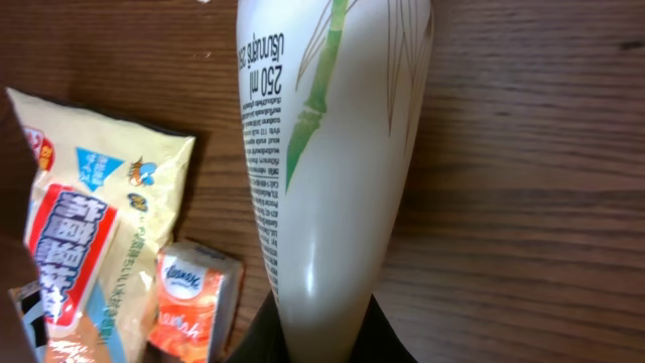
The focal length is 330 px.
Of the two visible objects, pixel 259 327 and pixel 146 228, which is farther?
pixel 146 228

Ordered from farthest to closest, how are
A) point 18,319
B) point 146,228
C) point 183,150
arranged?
point 18,319, point 146,228, point 183,150

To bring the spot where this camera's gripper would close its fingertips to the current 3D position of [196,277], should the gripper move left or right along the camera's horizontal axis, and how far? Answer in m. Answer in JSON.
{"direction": "left", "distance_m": 0.075}

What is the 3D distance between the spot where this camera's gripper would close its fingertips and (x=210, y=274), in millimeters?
125

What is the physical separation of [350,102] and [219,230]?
0.613 feet

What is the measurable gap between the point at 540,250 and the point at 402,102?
0.462ft

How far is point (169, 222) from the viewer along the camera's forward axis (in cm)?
21.8

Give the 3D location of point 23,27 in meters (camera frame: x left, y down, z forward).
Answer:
(0.239, -0.123, 0.263)

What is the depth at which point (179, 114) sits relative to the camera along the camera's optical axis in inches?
8.68

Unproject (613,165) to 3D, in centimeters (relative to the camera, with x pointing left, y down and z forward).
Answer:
(-13.0, -0.6, 14.3)

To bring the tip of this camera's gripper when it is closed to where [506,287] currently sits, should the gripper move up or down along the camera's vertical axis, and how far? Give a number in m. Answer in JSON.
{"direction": "down", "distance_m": 0.020}

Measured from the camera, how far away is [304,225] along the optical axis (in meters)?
0.061

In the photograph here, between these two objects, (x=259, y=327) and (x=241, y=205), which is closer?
(x=259, y=327)

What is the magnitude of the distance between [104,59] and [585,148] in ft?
0.989

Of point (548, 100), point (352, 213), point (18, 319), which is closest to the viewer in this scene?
point (352, 213)

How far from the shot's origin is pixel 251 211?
0.212 meters

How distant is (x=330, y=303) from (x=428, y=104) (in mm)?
132

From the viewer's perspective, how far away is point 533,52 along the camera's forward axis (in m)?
0.147

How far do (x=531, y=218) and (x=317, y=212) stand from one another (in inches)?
5.57

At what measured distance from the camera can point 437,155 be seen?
16.7 cm

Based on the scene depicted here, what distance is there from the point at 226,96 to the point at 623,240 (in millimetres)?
219

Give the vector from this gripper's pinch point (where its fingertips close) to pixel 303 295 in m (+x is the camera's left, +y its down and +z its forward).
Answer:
(0.003, -0.013, -0.032)

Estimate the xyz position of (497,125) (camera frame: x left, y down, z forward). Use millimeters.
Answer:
(-86, -26, 156)

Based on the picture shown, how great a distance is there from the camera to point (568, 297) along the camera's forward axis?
0.156m

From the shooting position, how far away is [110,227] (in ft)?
0.733

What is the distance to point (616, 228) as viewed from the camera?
146 mm

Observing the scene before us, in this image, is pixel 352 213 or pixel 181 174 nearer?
pixel 352 213
